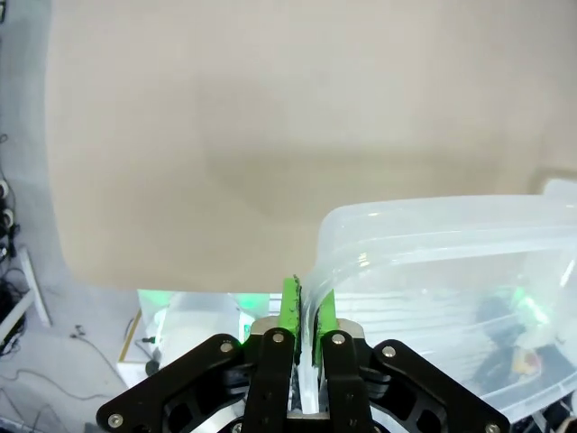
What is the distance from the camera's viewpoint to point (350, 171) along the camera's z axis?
362mm

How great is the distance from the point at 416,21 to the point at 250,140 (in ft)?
0.77

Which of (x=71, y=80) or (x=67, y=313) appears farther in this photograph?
(x=67, y=313)

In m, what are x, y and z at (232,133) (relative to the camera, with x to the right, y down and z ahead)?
(-0.060, -0.092, 0.334)

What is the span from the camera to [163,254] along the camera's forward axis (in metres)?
0.38

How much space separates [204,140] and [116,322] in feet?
4.94

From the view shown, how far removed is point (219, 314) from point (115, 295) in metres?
1.15

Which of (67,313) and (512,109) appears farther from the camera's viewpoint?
(67,313)

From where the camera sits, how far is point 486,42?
311 millimetres

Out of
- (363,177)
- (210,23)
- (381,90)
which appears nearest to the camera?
(210,23)

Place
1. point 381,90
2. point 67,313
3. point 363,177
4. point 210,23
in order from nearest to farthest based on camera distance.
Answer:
1. point 210,23
2. point 381,90
3. point 363,177
4. point 67,313

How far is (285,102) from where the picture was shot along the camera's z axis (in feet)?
1.07

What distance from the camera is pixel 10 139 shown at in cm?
105.4

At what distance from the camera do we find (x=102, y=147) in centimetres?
32.3

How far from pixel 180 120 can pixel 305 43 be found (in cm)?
15.3

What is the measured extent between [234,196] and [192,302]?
0.26 metres

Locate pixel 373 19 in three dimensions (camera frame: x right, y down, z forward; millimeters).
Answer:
(92, -217, 298)

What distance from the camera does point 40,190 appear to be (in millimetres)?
1168

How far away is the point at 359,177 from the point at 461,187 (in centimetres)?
14.4

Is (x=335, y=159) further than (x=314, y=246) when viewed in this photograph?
No

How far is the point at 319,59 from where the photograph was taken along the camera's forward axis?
12.26 inches

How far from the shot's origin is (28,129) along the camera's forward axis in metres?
1.06

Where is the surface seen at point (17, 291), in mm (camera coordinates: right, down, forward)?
(-1496, 389, 1330)
